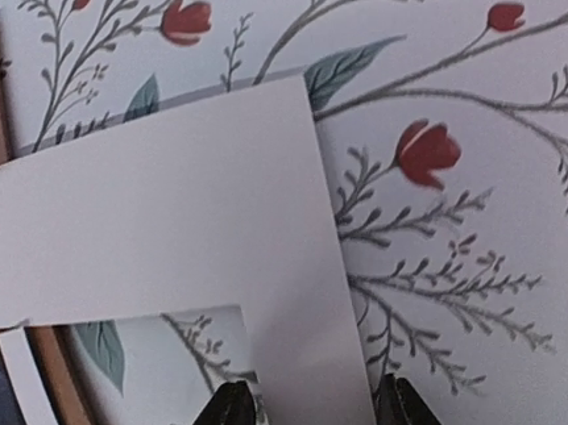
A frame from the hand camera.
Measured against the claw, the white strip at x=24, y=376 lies left.
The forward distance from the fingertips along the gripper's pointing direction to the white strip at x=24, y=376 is 1.1 centimetres.
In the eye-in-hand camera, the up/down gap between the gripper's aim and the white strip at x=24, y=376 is 1.8 centimetres down.
